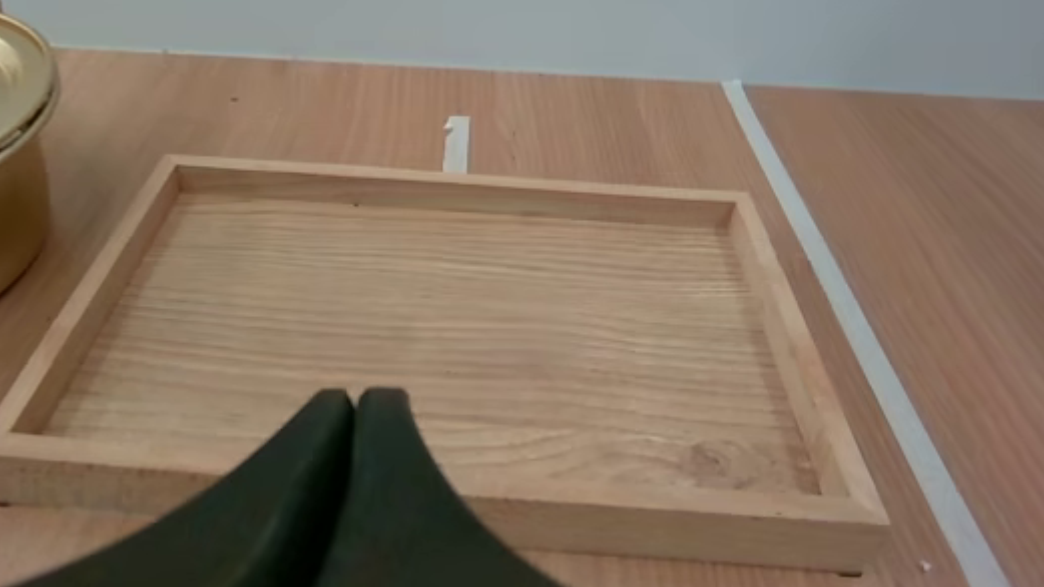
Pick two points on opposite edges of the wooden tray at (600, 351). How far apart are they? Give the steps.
True size ≈ 25.9 cm
Opposite edges: (50, 327), (829, 385)
Apparent size = √((829 − 50)² + (385 − 327)²) = 781 px
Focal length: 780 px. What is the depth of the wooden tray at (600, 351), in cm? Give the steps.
Depth = focal length × true size / apparent size = 780 × 25.9 / 781 = 25.9 cm
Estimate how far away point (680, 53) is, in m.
0.464
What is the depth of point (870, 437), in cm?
26.3
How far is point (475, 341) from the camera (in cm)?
28.3
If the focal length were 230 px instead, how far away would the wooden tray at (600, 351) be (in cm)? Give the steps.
Depth = focal length × true size / apparent size = 230 × 25.9 / 781 = 7.6 cm
